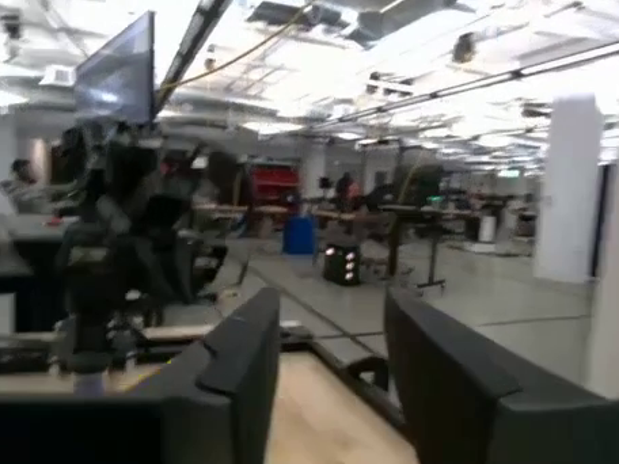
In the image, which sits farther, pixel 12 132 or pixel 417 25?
pixel 12 132

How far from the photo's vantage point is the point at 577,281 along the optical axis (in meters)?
5.13

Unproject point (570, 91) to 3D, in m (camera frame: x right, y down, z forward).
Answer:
(2.884, -1.553, 4.961)

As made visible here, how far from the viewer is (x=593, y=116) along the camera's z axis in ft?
16.15

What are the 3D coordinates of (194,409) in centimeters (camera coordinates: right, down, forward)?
(-1.2, 1.8, 4.5)

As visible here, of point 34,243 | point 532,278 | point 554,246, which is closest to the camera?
point 34,243

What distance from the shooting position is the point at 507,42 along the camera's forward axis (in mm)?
4498

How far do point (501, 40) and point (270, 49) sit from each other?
2.46 meters

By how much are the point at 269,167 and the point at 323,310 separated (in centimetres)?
216.2

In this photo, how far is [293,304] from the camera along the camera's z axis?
417.3 centimetres

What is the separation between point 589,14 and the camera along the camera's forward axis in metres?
4.00

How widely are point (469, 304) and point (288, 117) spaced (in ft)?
9.91

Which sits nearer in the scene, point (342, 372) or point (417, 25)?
point (342, 372)

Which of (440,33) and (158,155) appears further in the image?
(440,33)

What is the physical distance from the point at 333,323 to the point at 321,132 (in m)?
2.76

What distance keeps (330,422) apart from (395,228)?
467.7 centimetres

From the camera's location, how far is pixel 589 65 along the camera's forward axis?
15.698 feet

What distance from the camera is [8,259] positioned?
3.701ft

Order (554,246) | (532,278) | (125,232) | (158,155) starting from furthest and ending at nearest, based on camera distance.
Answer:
(532,278), (554,246), (158,155), (125,232)

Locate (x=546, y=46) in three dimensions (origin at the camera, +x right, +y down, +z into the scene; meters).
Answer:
(2.436, -1.909, 4.612)

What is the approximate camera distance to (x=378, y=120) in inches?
221.55

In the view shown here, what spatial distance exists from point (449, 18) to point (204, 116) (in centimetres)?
291.0

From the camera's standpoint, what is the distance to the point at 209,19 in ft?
11.24
